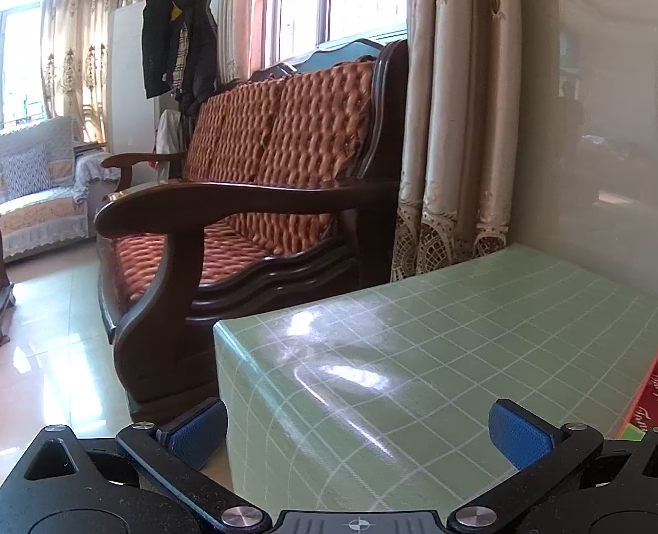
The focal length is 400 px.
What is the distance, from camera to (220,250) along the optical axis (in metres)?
1.056

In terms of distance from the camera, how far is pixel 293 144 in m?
1.040

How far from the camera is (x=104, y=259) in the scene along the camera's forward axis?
93.5 centimetres

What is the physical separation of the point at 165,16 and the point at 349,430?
2.440m

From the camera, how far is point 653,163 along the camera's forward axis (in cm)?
45.5

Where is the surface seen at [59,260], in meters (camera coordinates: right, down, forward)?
(-1.605, -0.080, 1.978)

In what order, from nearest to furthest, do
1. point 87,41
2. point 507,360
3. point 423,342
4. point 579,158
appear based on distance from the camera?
point 507,360 < point 423,342 < point 579,158 < point 87,41

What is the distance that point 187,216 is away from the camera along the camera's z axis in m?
0.589

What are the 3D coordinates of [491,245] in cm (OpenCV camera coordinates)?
(29.7, -4.3, 69.2)

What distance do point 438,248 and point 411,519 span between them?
2.189ft

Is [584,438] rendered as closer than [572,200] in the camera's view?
Yes

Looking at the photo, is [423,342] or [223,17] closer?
[423,342]

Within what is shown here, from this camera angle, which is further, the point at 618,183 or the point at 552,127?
the point at 552,127

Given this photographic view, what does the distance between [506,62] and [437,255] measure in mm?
377

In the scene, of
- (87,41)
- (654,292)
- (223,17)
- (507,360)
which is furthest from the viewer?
(87,41)

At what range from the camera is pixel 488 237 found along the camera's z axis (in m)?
0.691

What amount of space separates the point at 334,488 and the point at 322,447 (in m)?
0.031

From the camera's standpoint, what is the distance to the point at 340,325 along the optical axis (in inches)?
15.17

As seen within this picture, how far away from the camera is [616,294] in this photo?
1.531 ft

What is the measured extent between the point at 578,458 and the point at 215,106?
76.59 inches

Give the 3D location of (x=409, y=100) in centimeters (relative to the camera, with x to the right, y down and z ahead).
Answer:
(13.9, -30.2, 66.4)

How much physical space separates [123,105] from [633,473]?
320.1 cm

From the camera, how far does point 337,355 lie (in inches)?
13.30
